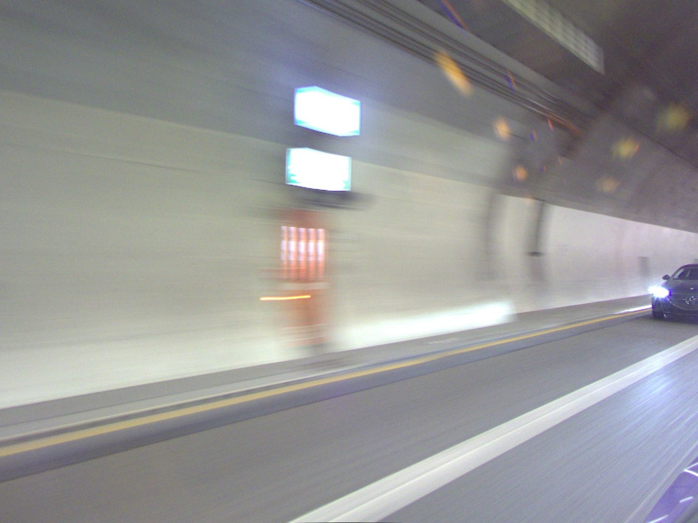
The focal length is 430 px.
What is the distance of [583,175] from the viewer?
13.2 m

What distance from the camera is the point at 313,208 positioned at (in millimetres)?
6715

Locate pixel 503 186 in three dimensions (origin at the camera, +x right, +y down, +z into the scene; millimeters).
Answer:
(3541, -1647, 9885)

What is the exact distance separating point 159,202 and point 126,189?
1.26 feet

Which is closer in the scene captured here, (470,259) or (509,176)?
(470,259)

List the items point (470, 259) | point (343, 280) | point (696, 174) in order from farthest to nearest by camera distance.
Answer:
point (696, 174)
point (470, 259)
point (343, 280)

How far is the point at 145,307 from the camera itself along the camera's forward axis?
16.6ft

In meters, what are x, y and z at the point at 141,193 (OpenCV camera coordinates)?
(-2.46, -0.78, 5.13)

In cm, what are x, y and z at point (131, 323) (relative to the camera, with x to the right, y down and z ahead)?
(-248, 68, 494)

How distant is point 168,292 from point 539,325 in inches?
297

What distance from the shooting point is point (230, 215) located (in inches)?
230

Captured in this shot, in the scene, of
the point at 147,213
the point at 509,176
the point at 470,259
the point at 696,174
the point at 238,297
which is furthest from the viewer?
the point at 696,174

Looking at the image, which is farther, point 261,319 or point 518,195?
point 518,195

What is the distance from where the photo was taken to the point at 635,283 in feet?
56.9

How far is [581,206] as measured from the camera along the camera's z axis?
13.9 metres

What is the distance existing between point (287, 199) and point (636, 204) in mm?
16062

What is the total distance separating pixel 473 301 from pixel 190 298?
598cm

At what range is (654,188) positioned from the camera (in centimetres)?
1708

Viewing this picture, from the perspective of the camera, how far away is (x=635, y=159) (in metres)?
14.5

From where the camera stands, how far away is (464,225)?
922 centimetres

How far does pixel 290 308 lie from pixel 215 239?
4.66 feet

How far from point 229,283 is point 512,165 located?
795 cm

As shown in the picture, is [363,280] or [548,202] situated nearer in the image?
[363,280]
